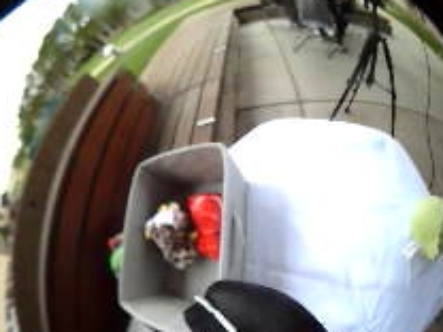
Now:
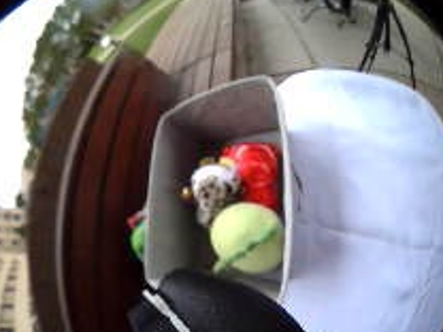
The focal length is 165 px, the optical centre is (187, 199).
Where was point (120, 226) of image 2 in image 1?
[102, 244]
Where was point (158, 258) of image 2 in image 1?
[128, 287]
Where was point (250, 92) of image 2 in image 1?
[209, 154]
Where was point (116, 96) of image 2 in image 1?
[107, 119]
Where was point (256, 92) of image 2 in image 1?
[214, 155]
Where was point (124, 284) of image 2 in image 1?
[105, 300]
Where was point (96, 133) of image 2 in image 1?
[86, 153]
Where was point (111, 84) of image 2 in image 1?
[104, 104]
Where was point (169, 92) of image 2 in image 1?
[158, 117]
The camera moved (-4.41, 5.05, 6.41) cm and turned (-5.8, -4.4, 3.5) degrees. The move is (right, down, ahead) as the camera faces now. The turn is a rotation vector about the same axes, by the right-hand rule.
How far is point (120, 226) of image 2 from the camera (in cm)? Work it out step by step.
In image 1: (102, 244)
Lens distortion: too large to triangulate
Estimated depth ≈ 94.2 cm
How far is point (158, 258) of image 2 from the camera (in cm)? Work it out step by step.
In image 1: (128, 287)
Lens distortion: too large to triangulate
Estimated depth ≈ 32.2 cm
